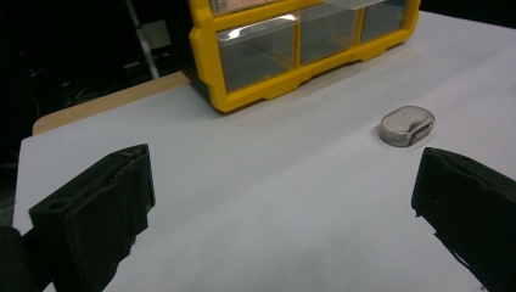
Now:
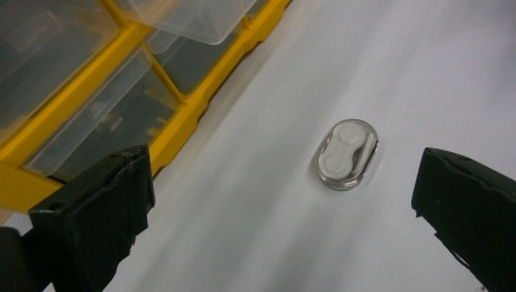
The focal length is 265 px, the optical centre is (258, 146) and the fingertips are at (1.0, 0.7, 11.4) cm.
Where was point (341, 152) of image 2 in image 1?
[402, 120]
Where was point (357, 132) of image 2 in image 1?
[419, 114]
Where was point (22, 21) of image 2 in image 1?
out of view
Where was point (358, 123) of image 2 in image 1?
[422, 110]
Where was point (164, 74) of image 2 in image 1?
[299, 38]
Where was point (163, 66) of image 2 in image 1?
[300, 32]
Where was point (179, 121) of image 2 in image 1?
[288, 76]
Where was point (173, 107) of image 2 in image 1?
[288, 68]
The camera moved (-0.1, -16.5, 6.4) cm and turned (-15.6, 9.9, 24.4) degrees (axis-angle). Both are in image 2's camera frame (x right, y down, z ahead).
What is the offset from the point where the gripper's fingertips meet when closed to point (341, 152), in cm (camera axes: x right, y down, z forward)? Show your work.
Match in image 1: (402, 120)
Lens distortion: small
Corrected for the turn = (402, 120) rotated by (15.6, -9.9, -24.4) degrees = (320, -1)
Disparity in y = -1 - 152 = -153 px
Pixels from centre = -1 - 146 = -147 px
Depth = (focal length * move down - pixels from centre * move ahead) / disparity = (265 * (-16.5) - (-147) * 6.4) / (-153) = (-4372.5 - (-940.8)) / (-153) = -3431.7 / (-153) = 22.4 cm
Right of the camera = (x - centre x) * depth / focal length = (341 - 258) * 22.4 / 265 = 7.0 cm
Down from the camera = (y - centre y) * depth / focal length = (152 - 146) * 22.4 / 265 = 0.5 cm
Offset = (right, down, depth) - fingertips = (7.0, 0.5, 22.4) - (1.0, 0.7, 11.4) = (6.0, -0.2, 11.0) cm
Between the fingers? no
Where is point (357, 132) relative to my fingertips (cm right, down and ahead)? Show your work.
Match in image 1: (419, 114)
Lens distortion: small
Corrected for the turn = (419, 114) rotated by (15.6, -9.9, -24.4) degrees = (333, -14)
Disparity in y = -14 - 132 = -146 px
Pixels from centre = -14 - 146 = -160 px
Depth = (focal length * move down - pixels from centre * move ahead) / disparity = (265 * (-16.5) - (-160) * 6.4) / (-146) = (-4372.5 - (-1024)) / (-146) = -3348.5 / (-146) = 22.9 cm
Right of the camera = (x - centre x) * depth / focal length = (357 - 258) * 22.9 / 265 = 8.6 cm
Down from the camera = (y - centre y) * depth / focal length = (132 - 146) * 22.9 / 265 = -1.2 cm
Offset = (right, down, depth) - fingertips = (8.6, -1.2, 22.9) - (1.0, 0.7, 11.4) = (7.6, -1.9, 11.5) cm
Between the fingers? no
